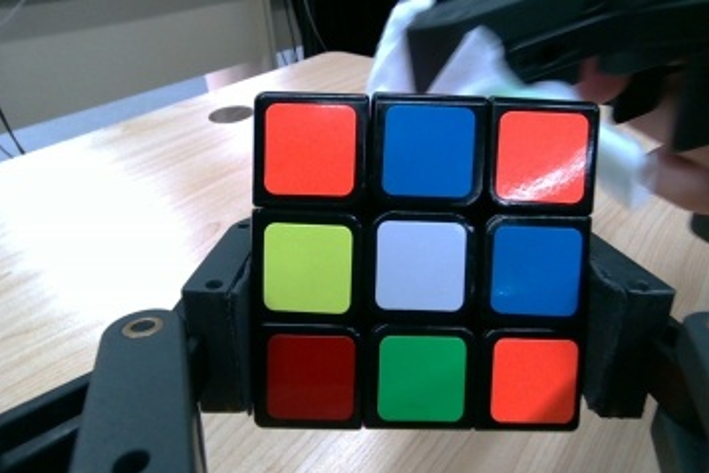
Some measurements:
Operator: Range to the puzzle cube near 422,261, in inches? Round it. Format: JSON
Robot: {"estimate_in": 3}
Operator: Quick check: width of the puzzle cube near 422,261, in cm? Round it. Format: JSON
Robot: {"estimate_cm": 6}
